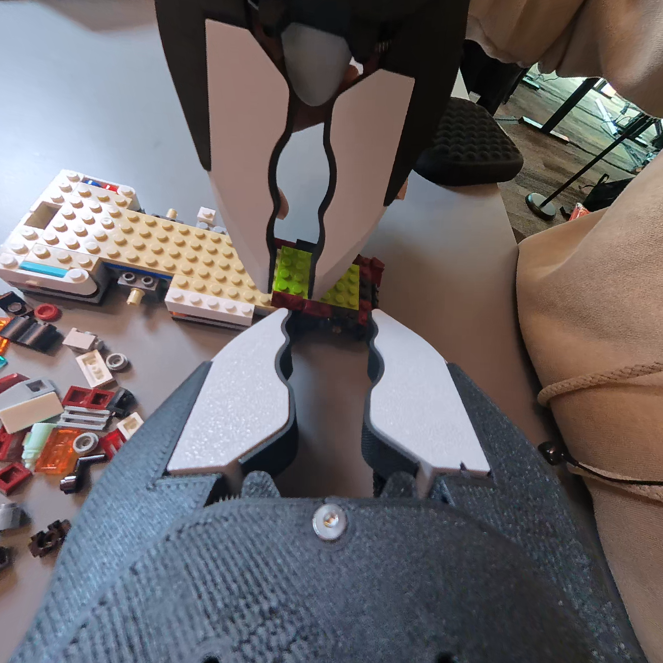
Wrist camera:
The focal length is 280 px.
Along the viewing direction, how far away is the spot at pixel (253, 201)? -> 11.1 centimetres
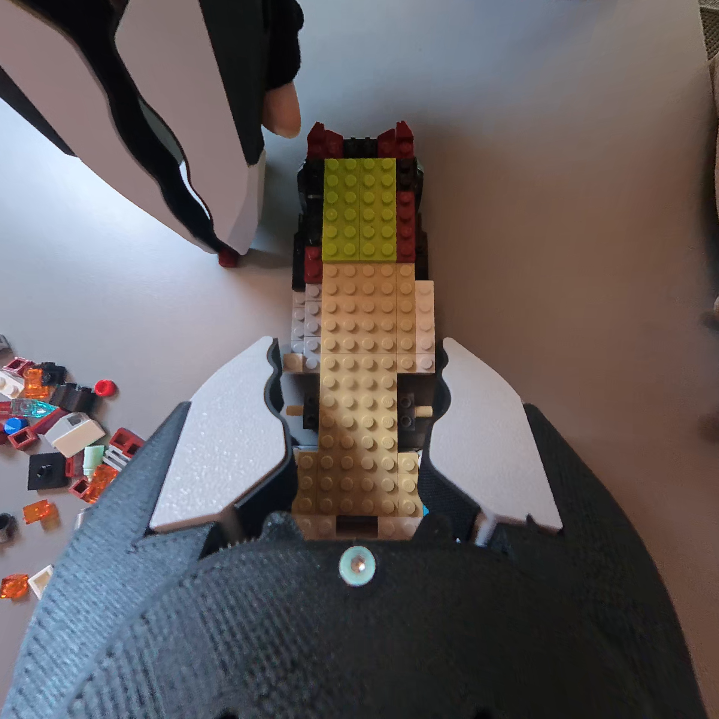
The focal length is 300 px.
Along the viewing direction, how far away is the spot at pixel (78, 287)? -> 15.5 centimetres
